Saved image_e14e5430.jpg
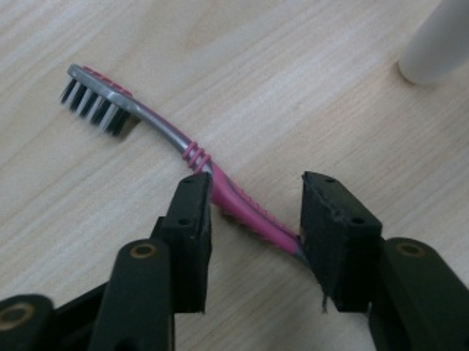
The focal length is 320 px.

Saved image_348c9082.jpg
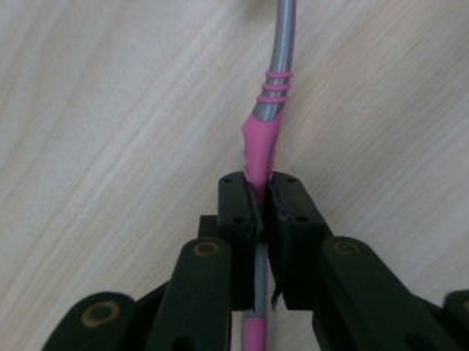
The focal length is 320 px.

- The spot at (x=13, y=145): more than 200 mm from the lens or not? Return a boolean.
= false
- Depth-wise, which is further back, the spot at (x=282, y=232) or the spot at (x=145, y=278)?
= spot at (x=145, y=278)
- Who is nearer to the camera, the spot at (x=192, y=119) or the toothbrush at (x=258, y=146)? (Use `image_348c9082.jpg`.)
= toothbrush at (x=258, y=146)
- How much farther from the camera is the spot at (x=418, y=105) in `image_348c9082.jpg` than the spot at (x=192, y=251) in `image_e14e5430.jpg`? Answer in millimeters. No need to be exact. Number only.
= 38
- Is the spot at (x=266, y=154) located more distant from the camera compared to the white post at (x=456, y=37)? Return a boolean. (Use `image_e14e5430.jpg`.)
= true
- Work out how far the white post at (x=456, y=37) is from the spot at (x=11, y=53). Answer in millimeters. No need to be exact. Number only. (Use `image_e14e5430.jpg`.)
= 165
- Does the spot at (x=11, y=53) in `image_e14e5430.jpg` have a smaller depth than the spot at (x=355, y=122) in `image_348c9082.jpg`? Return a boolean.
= false
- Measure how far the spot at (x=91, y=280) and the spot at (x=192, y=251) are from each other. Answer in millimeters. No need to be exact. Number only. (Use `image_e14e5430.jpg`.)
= 71
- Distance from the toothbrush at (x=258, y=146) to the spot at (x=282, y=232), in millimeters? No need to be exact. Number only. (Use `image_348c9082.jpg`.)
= 27
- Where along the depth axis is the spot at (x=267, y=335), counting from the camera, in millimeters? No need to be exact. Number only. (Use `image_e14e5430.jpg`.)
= 114
